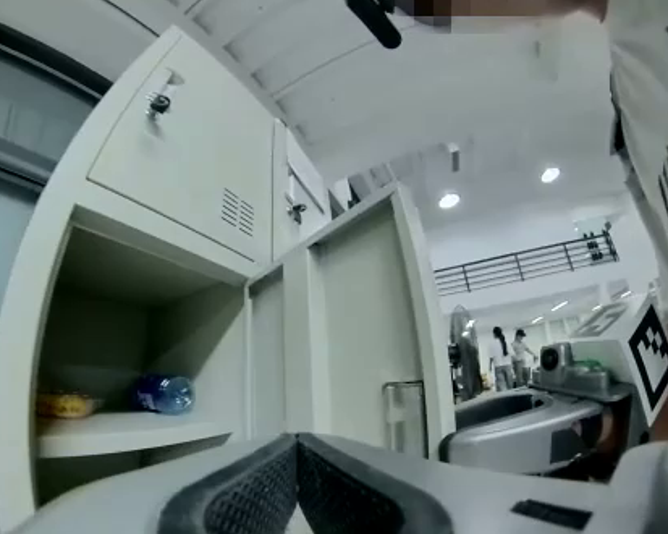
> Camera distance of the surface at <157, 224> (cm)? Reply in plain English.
The estimated depth of the surface at <157, 224> from the camera is 22.6 cm.
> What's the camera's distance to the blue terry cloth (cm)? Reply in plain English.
The camera can't see the blue terry cloth from here.
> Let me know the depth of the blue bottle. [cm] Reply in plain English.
The z-distance from the camera to the blue bottle is 29.7 cm.
